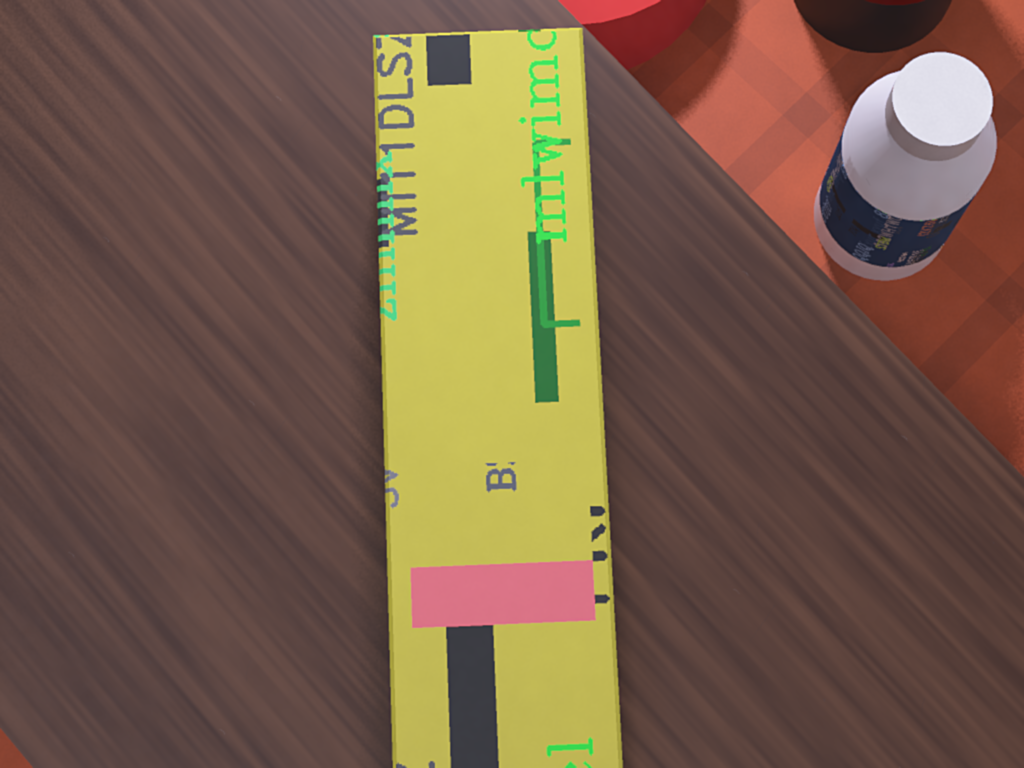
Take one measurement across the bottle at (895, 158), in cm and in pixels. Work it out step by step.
True size ≈ 4.6 cm
Endpoints: (844, 127), (969, 202)
Apparent size = √((969 - 844)² + (202 - 127)²) = 146 px
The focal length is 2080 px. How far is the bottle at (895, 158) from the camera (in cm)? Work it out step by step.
Depth = focal length × true size / apparent size = 2080 × 4.6 / 146 = 65.5 cm
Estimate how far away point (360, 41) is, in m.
0.475
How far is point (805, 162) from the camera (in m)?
0.732
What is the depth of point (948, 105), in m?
0.624
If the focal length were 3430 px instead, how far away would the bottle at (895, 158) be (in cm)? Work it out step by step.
Depth = focal length × true size / apparent size = 3430 × 4.6 / 146 = 108.1 cm
